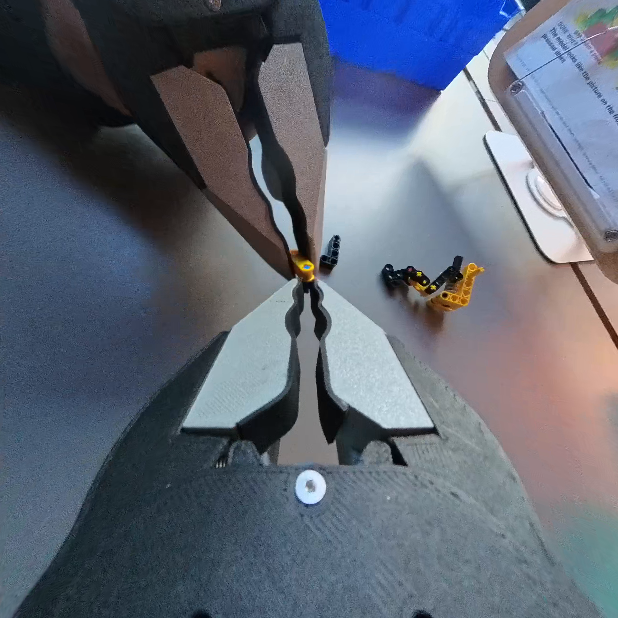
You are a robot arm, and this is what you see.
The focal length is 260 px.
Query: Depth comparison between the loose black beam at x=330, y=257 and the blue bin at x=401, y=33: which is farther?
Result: The blue bin
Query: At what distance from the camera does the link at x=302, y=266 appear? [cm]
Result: About 13.9 cm
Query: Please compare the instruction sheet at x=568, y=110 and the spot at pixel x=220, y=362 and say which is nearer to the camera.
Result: The spot at pixel x=220, y=362
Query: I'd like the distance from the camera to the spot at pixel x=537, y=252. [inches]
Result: About 13.5 in
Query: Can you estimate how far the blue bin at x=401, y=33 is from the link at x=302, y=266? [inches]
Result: About 14.2 in
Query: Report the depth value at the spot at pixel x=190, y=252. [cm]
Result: About 18.4 cm
